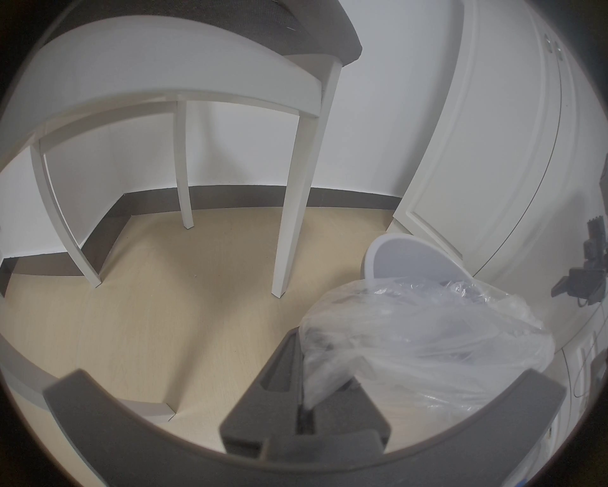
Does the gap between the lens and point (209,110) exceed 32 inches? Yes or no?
No

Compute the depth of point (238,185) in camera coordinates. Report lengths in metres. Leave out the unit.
0.552

